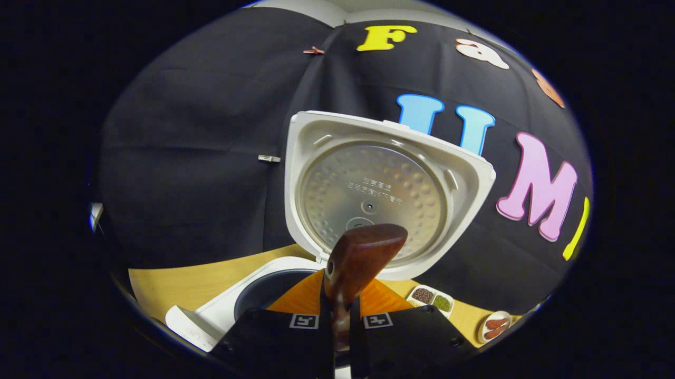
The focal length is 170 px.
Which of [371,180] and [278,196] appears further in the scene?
[278,196]

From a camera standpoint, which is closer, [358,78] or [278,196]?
[358,78]

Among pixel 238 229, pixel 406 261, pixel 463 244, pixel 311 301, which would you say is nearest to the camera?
pixel 311 301

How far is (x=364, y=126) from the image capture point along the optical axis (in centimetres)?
14.8

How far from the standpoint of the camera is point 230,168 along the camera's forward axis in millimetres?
696

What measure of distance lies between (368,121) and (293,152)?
9.4cm

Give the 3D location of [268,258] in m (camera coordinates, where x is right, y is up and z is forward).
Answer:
(-0.195, -0.204, 0.411)

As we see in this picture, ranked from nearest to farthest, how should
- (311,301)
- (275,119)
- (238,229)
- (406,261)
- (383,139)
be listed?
1. (311,301)
2. (383,139)
3. (406,261)
4. (275,119)
5. (238,229)

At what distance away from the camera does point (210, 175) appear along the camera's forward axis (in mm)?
628

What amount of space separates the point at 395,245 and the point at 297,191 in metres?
0.174

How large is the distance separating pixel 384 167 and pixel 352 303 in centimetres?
14.7

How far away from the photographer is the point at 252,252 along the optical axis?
880mm

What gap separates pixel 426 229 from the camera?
0.178 metres

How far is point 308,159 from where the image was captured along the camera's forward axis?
0.650ft

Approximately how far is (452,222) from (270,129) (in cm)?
78.6

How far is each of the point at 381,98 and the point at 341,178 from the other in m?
0.487

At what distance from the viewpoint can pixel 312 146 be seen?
18.9 centimetres

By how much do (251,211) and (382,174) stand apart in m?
0.856

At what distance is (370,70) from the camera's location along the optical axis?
1.563 feet

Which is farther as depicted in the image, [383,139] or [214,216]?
[214,216]

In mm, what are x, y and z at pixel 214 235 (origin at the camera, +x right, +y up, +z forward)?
(-688, -263, 722)

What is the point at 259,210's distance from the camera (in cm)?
82.5

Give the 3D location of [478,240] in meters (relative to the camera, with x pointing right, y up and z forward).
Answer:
(0.486, -0.185, 0.411)
